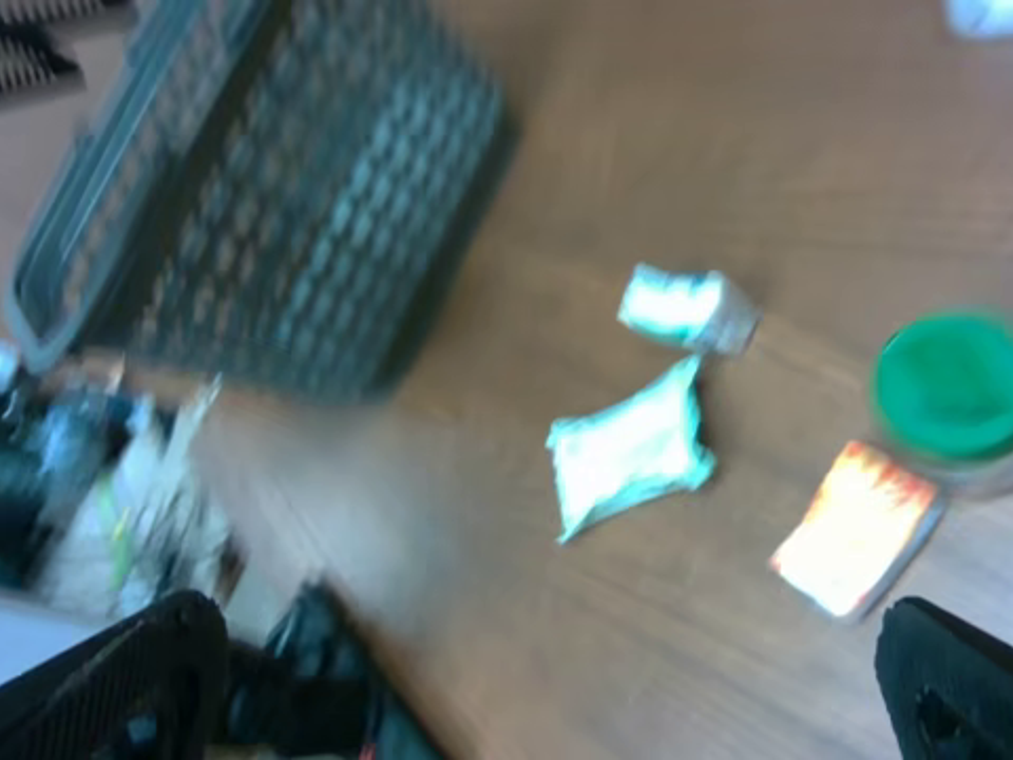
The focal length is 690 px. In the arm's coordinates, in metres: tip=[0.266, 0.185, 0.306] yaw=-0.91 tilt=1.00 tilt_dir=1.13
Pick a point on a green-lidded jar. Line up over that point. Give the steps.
Green-lidded jar: at (963, 391)
Spot straight below the gripper: (936, 667)
Error right in the image: about 0.044 m
Error up in the image: about 0.105 m
Image right, in the arm's axes = (cos(yaw), sin(yaw)) = (cos(-0.91), sin(-0.91)) = (0.614, -0.790)
Image up, in the arm's axes = (-sin(yaw), cos(yaw)) = (0.790, 0.614)
Move = error right * image right + error up * image up = 0.044 * (0.614, -0.790) + 0.105 * (0.790, 0.614) = (0.110, 0.030) m
Goal = tip + move = (0.266, 0.185) + (0.110, 0.030) = (0.376, 0.215) m
Length of the move = sqrt(0.110^2 + 0.030^2) = 0.114 m
Lined up before moving (within 0.02 m)? 0.114 >= 0.02, so no
